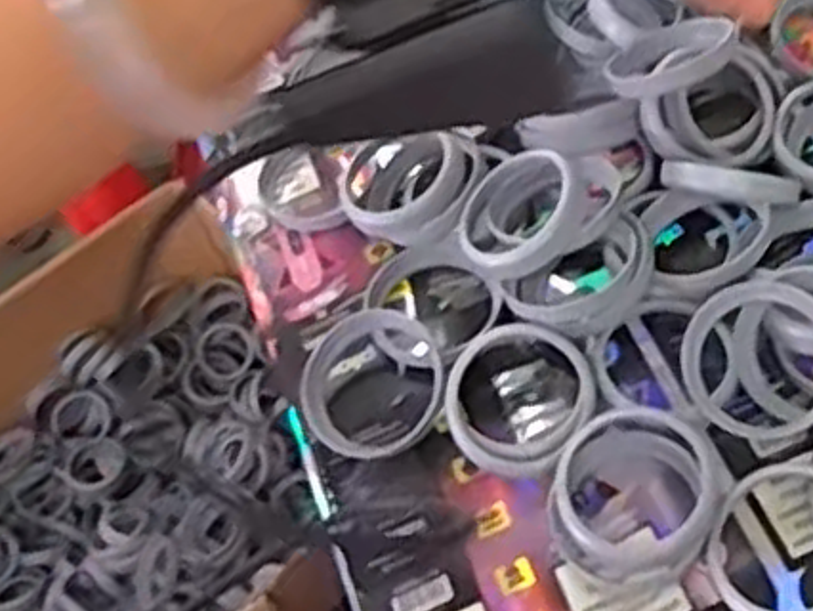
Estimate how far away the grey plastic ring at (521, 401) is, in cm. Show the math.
Opposite edges: (520, 322), (520, 477)
Physical size ≈ 6.0 cm
Apparent size = 477 - 322 = 155 px
Focal length ≈ 1170 px
Distance from the camera = focal length × physical size / apparent size = 1170 × 6.0 / 155 = 45.3 cm
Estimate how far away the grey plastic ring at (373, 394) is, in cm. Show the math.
Opposite edges: (372, 308), (372, 461)
Physical size ≈ 6.3 cm
Apparent size = 461 - 308 = 153 px
Distance from the camera = focal length × physical size / apparent size = 1170 × 6.3 / 153 = 48.2 cm
